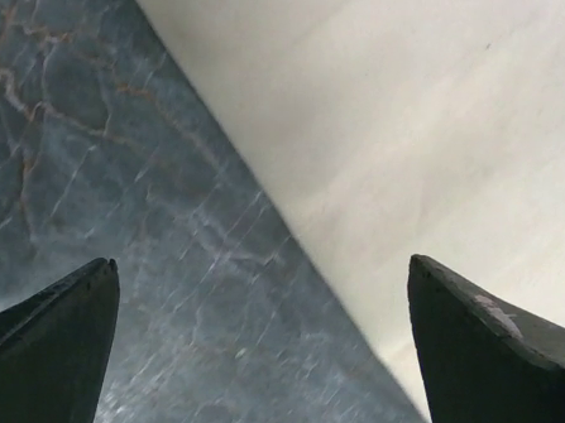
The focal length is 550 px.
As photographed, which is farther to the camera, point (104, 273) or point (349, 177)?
point (349, 177)

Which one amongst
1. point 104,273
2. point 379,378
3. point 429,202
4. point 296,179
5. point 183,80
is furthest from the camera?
point 379,378

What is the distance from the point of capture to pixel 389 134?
20.9 centimetres

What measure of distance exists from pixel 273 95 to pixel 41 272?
0.09m

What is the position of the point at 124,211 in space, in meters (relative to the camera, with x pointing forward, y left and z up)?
(0.164, 0.048, 0.000)

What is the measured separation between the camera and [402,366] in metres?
0.26

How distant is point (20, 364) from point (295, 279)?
12.9 centimetres

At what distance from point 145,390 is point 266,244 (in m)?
0.07

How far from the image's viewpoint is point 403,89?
206mm

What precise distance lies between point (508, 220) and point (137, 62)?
0.637 ft

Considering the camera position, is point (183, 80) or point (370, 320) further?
point (370, 320)

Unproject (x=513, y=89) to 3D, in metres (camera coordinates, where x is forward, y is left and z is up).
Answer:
(0.240, -0.101, 0.054)

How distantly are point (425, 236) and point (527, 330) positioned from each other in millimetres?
142

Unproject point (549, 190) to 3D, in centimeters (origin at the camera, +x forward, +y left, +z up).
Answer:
(27.8, -13.4, 1.1)

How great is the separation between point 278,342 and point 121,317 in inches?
2.60

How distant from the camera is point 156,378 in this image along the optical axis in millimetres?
188

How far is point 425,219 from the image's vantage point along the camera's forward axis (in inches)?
9.19

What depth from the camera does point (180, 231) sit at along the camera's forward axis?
0.18 metres

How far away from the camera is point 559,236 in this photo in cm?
29.7

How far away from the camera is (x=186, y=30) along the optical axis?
0.519 ft

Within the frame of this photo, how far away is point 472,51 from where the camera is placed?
0.719ft

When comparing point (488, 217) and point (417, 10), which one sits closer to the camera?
point (417, 10)

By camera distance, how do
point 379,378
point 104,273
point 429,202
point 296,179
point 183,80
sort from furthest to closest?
1. point 379,378
2. point 429,202
3. point 296,179
4. point 183,80
5. point 104,273
